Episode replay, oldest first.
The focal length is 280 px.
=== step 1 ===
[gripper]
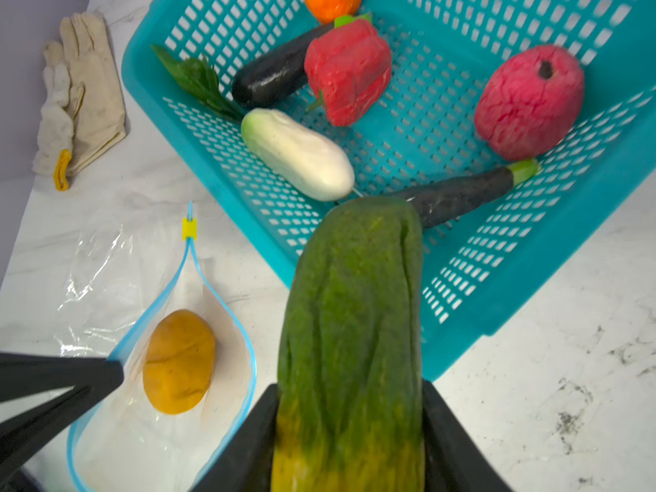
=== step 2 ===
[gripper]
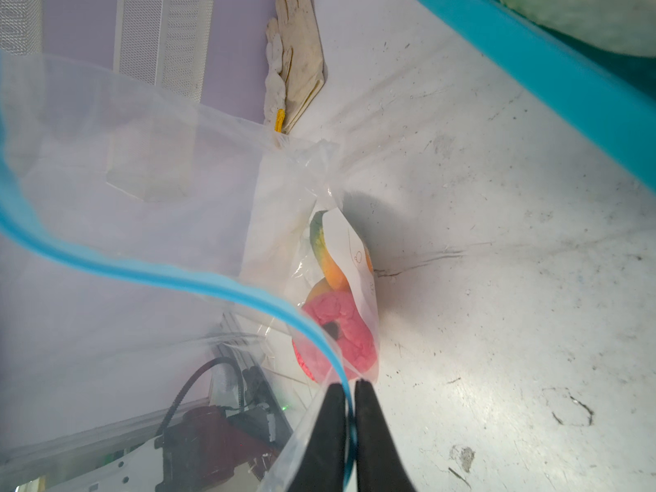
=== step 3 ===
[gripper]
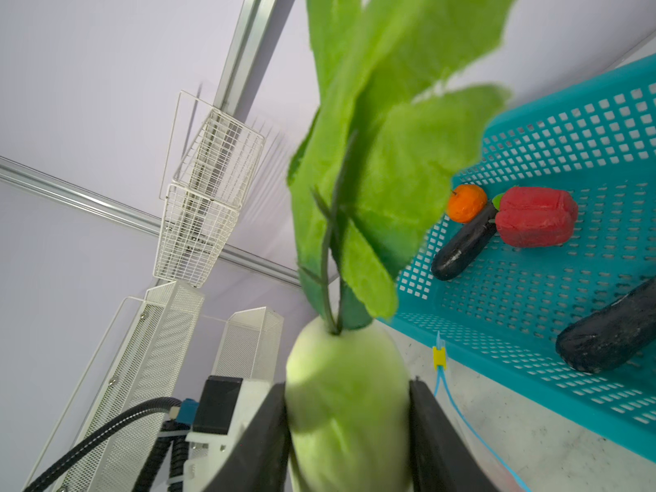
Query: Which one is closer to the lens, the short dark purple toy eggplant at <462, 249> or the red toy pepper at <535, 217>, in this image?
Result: red toy pepper
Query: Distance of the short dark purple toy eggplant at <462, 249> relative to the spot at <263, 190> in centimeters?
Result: 39.9
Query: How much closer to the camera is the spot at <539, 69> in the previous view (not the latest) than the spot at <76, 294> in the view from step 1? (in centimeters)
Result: 32.7
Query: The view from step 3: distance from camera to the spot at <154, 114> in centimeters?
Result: 46.5
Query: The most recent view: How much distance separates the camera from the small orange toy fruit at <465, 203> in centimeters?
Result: 39.1
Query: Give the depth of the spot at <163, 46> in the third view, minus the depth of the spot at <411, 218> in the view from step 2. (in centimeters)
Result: 12.7
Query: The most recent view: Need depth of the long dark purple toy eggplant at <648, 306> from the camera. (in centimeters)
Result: 20.2
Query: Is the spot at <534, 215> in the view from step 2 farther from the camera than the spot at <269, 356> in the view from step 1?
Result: no
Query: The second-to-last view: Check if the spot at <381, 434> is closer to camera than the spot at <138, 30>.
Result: yes
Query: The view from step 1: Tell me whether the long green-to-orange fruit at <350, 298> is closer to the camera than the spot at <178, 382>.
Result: yes
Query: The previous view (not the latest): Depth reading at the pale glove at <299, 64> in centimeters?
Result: 43.6
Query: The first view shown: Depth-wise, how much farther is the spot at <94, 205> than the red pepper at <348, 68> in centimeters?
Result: 19.8
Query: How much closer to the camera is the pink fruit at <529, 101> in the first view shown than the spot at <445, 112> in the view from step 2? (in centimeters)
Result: 5.9
